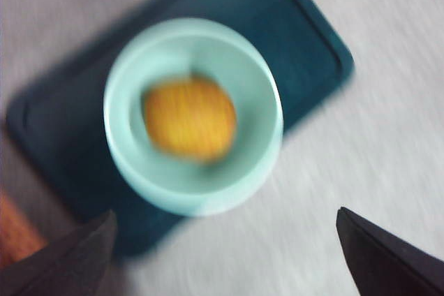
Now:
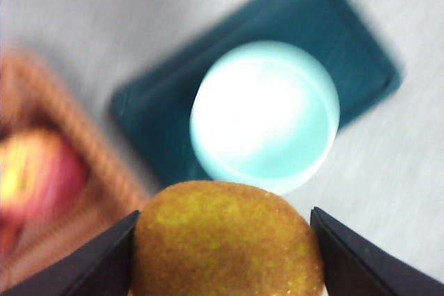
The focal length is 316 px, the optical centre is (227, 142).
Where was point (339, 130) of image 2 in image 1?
[285, 134]
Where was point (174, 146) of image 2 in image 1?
[90, 166]
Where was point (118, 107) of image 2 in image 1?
[14, 122]
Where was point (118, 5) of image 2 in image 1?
[13, 0]
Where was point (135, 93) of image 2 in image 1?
[36, 104]
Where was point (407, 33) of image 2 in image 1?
[354, 23]
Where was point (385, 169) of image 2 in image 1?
[341, 175]
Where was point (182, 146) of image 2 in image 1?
[100, 166]
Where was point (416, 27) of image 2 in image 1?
[363, 15]
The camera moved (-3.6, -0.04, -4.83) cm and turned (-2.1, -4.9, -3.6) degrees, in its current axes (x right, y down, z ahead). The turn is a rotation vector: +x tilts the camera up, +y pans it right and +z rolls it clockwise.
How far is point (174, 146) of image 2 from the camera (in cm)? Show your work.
In image 1: (90, 166)
Lens distortion: small
Corrected for the turn = (90, 166) rotated by (2.1, 4.9, 3.6) degrees = (120, 146)
Shift in x = 120 − 174 = -54 px
Pixels from centre = 120 − 227 = -107 px
Depth = (focal length × move right − pixels from centre × move ahead) / shift = (316 × (-3.6) − (-107) × (-4.83)) / (-54) = (-1137.6 − 516.81) / (-54) = -1654.41 / (-54) = 30.6 cm
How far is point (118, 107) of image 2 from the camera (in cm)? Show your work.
In image 1: (14, 122)
Lens distortion: small
Corrected for the turn = (14, 122) rotated by (2.1, 4.9, 3.6) degrees = (52, 100)
Shift in x = 52 − 118 = -66 px
Pixels from centre = 52 − 227 = -175 px
Depth = (focal length × move right − pixels from centre × move ahead) / shift = (316 × (-3.6) − (-175) × (-4.83)) / (-66) = (-1137.6 − 845.25) / (-66) = -1982.85 / (-66) = 30.0 cm
